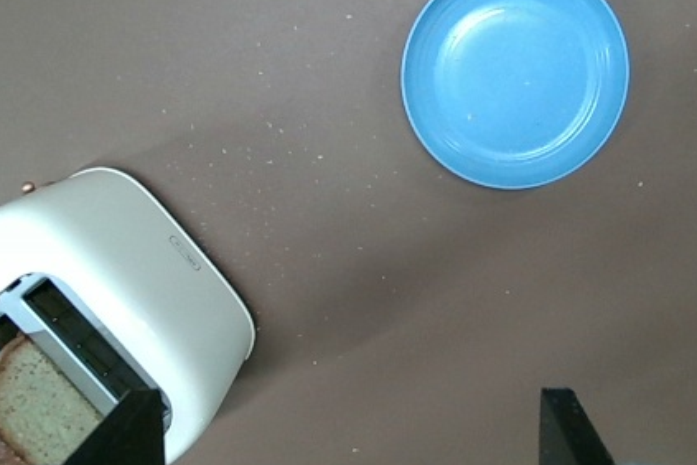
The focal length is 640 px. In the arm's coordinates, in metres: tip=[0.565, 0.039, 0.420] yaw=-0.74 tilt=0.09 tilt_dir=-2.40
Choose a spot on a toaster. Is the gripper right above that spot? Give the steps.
Toaster: pixel (83, 267)
Where the gripper would land: (386, 146)
Error right in the picture ≈ -0.207 m
Error up in the picture ≈ -0.056 m
Picture right, in the arm's axes = (cos(yaw), sin(yaw)) = (cos(-0.74), sin(-0.74)) = (0.738, -0.674)
Picture up, in the arm's axes = (-sin(yaw), cos(yaw)) = (0.674, 0.738)
Move = error right × picture right + error up × picture up = -0.207 × (0.738, -0.674) + (-0.056) × (0.674, 0.738) = (-0.191, 0.098) m
New position = tip + move = (0.565, 0.039) + (-0.191, 0.098) = (0.374, 0.137) m
Length of the move = √((-0.191)² + 0.098²) = 0.215 m
Lined up (within 0.02 m)? 0.215 ≥ 0.02, so no
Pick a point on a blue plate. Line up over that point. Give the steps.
Blue plate: pixel (514, 75)
Where the gripper would land: (386, 146)
Error right in the picture ≈ 0.115 m
Error up in the picture ≈ 0.063 m
Picture right, in the arm's axes = (cos(yaw), sin(yaw)) = (cos(-0.74), sin(-0.74)) = (0.738, -0.674)
Picture up, in the arm's axes = (-sin(yaw), cos(yaw)) = (0.674, 0.738)
Move = error right × picture right + error up × picture up = 0.115 × (0.738, -0.674) + 0.063 × (0.674, 0.738) = (0.127, -0.031) m
New position = tip + move = (0.565, 0.039) + (0.127, -0.031) = (0.692, 0.008) m
Length of the move = √(0.127² + (-0.031)²) = 0.131 m
Lined up already (within 0.02 m)? 0.131 ≥ 0.02, so no
